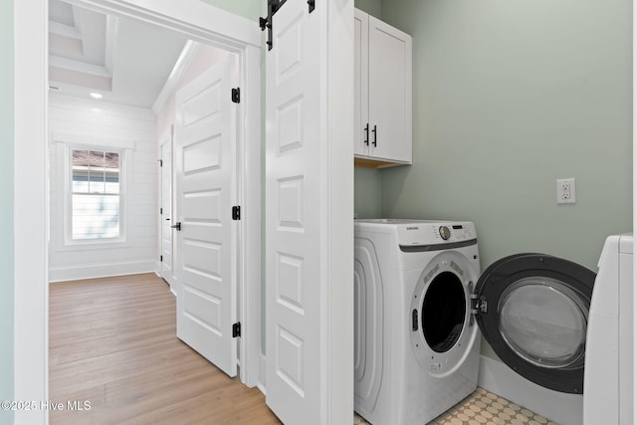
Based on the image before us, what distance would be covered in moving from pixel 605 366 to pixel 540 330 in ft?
2.84

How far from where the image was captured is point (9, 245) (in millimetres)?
1282

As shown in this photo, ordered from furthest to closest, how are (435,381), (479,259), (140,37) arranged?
(140,37), (479,259), (435,381)

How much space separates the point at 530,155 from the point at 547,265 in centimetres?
63

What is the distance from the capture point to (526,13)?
5.62 ft

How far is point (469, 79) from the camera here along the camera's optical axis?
6.41 feet

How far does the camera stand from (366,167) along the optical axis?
2.44 m

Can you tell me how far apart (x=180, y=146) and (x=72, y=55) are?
10.5 ft

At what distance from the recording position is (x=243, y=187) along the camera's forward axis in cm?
197

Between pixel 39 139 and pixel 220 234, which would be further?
pixel 220 234

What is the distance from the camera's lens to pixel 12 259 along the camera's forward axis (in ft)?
4.23

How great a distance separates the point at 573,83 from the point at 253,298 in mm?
2068

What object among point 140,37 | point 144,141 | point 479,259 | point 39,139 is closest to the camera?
point 39,139

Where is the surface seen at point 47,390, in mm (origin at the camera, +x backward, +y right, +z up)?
(-1324, -1132, -744)

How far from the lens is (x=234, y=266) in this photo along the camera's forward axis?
2006 mm

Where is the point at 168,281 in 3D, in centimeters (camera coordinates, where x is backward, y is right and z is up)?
(-455, -215, -98)

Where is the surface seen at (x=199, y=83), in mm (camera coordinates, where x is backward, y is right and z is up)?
(-2400, -900, 979)

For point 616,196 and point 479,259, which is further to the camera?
point 479,259

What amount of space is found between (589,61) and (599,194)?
636mm

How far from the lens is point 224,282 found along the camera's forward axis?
6.82 feet

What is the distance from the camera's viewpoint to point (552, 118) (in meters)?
1.63

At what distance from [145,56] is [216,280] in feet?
9.93

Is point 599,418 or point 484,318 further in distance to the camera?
point 484,318
